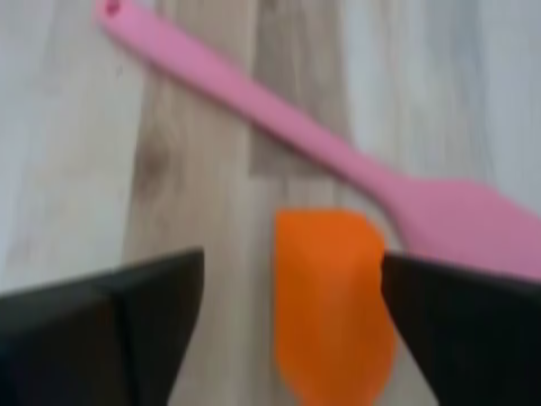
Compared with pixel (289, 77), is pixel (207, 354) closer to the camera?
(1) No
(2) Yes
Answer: 2
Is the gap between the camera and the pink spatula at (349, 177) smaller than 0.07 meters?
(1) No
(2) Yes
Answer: 1
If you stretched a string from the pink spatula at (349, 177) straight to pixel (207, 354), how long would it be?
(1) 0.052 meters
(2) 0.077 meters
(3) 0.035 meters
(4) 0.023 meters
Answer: 2
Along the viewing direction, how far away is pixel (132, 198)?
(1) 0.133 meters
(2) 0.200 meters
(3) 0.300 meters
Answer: 1
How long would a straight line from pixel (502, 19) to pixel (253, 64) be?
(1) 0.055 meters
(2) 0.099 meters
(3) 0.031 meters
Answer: 2
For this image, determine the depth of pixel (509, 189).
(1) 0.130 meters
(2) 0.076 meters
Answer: 1
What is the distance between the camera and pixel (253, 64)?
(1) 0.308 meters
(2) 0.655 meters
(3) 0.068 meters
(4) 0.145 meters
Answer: 4
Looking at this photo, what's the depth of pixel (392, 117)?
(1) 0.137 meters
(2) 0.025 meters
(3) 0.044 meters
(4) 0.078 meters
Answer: 1
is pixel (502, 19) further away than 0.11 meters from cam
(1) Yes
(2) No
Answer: 1
